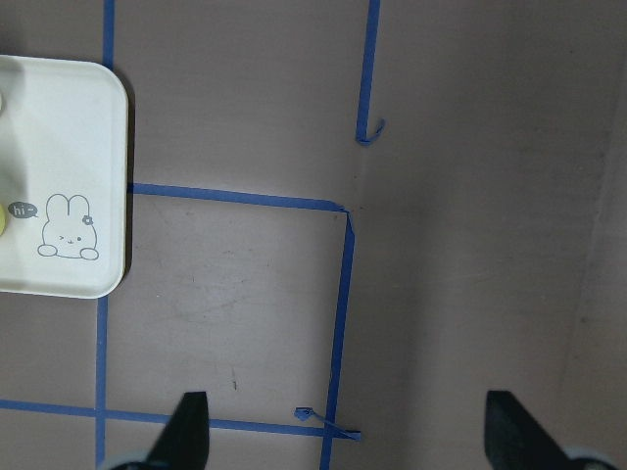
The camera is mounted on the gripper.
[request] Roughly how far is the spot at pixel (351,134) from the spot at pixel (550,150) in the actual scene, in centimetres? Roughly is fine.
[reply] approx 19 cm
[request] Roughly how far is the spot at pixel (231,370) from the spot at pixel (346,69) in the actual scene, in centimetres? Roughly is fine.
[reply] approx 32 cm
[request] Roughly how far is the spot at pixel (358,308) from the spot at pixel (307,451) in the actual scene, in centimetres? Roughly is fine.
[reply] approx 17 cm
